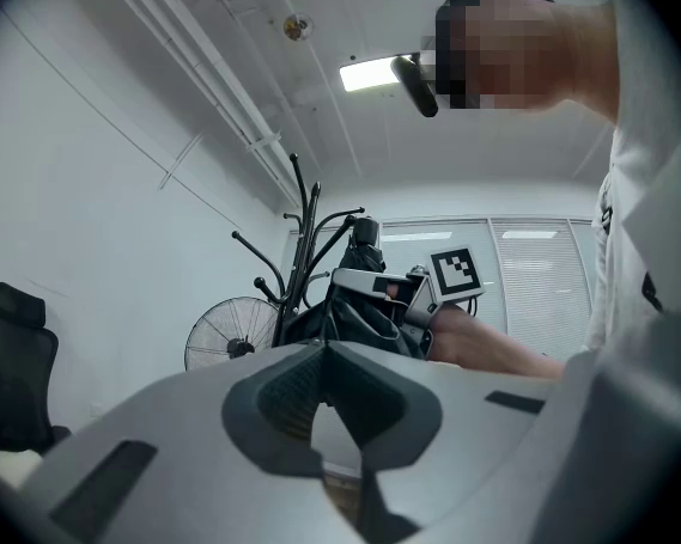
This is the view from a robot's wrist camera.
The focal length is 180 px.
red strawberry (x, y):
not visible
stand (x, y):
column 303, row 246
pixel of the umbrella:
column 356, row 312
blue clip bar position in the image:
not visible
